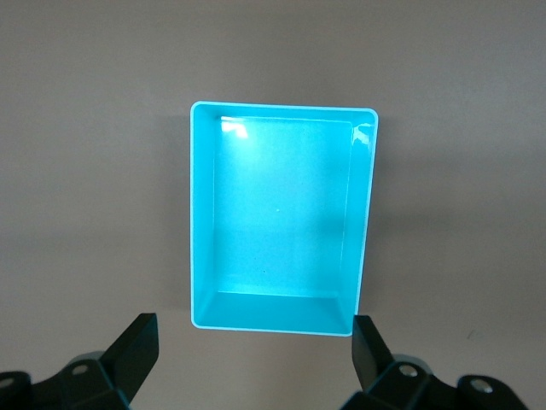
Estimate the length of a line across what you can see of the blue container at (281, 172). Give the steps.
True size ≈ 24.2 cm
Edges: (191, 215), (366, 222)
Size in pixels = √((366 − 191)² + (222 − 215)²) = 175 px
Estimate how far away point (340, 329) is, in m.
0.492
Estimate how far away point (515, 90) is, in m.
0.507
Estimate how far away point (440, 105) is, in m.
0.513
